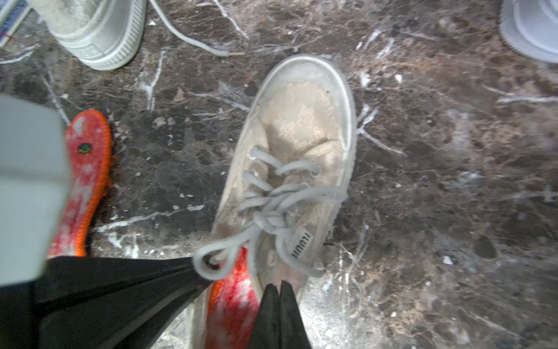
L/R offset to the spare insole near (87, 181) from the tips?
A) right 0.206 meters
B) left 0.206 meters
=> B
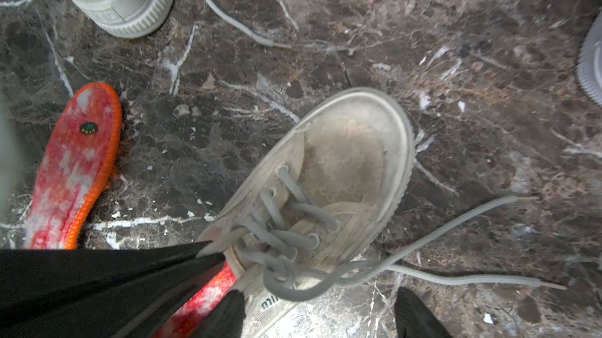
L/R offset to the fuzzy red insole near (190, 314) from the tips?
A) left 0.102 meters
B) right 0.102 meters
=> A
